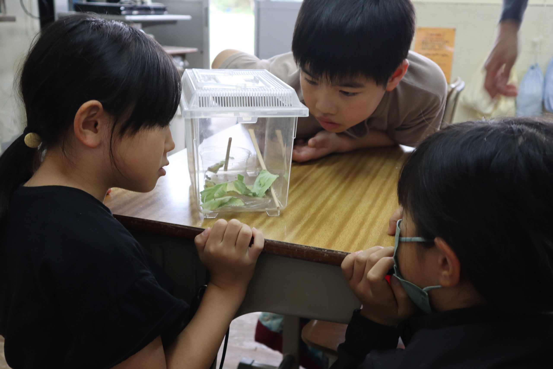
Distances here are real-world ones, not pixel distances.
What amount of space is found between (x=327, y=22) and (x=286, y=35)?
7.21ft

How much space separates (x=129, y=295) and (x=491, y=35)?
9.63 ft

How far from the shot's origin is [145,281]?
0.62 meters

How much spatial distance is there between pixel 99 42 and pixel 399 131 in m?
0.91

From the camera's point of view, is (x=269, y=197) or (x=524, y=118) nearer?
(x=524, y=118)

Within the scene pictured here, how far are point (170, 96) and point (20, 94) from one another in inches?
8.9

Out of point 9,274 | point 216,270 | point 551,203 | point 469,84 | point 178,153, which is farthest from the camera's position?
point 469,84

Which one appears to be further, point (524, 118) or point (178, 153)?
point (178, 153)

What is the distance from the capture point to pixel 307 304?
0.78 metres

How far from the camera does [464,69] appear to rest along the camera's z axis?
300cm

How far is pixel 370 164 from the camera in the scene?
3.89ft

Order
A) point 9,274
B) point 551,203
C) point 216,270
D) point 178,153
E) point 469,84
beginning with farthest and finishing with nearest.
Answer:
point 469,84
point 178,153
point 216,270
point 9,274
point 551,203

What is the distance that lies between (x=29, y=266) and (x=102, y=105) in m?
0.24

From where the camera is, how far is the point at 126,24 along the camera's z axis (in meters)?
0.73

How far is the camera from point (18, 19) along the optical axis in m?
2.20

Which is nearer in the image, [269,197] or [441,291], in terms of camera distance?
[441,291]

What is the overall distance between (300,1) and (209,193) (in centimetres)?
248

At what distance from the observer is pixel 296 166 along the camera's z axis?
45.4 inches

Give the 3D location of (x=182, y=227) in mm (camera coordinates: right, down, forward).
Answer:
(-159, 73, 783)

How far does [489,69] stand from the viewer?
1.54 meters

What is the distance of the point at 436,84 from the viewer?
4.25ft

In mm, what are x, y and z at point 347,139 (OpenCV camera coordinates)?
(192, -123, 1259)

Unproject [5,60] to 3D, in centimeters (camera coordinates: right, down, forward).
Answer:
(-128, -59, 217)
